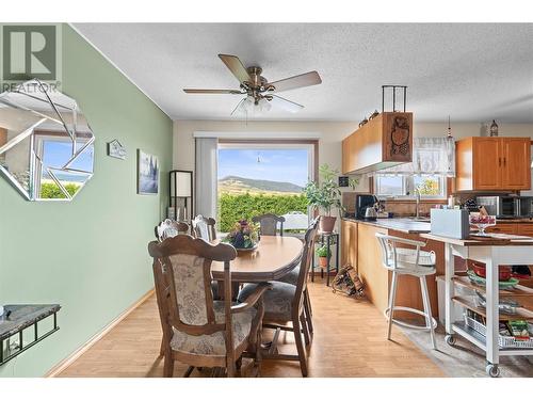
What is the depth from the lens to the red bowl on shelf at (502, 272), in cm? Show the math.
Edges: (471, 269), (512, 274)
Real span across the line of sight ≈ 28.1 cm
Span in the image = sqrt((512 - 471)^2 + (274 - 269)^2) = 41 px
Focal length ≈ 290 px
Depth = focal length * real span / span in the image = 290 * 28.1 / 41 = 198.8 cm
